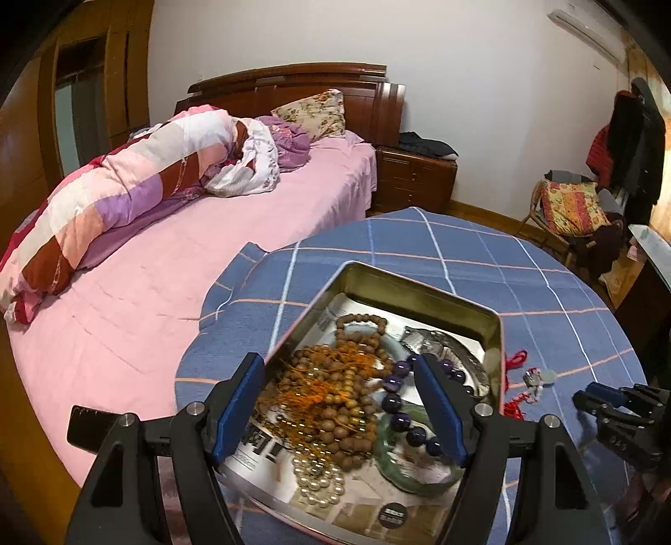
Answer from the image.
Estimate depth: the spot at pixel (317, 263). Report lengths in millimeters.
284 millimeters.
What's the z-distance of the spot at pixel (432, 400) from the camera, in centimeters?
8.6 centimeters.
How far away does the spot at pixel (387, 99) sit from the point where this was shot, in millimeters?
1347 millimeters.
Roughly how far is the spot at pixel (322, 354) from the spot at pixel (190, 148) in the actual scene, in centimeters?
81.9 centimeters.
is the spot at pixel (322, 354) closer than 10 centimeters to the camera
No.
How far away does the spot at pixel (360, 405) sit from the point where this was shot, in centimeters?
14.1 centimeters.
